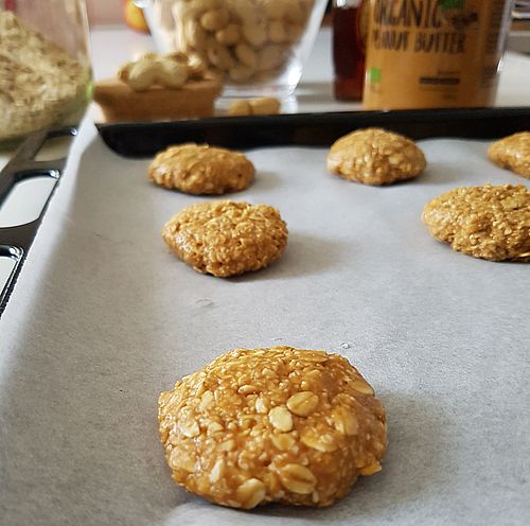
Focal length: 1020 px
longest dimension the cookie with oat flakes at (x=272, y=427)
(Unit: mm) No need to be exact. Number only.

63

